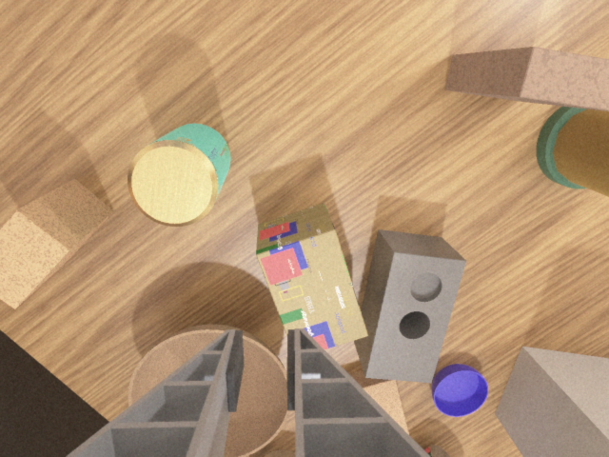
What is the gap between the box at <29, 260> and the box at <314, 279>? approximately 14.6 cm
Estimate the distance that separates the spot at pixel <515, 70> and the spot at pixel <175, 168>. approximately 25.2 cm
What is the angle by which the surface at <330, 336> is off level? approximately 0°
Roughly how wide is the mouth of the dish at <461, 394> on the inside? approximately 6.4 cm
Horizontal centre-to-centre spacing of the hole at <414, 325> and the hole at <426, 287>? approximately 4.2 cm
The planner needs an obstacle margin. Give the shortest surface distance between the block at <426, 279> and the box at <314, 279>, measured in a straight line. approximately 1.3 cm
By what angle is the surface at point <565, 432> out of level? approximately 90°
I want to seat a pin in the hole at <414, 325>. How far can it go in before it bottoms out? approximately 4.0 cm
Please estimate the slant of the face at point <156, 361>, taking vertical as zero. approximately 34°
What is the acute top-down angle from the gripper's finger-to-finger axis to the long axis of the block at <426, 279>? approximately 81°
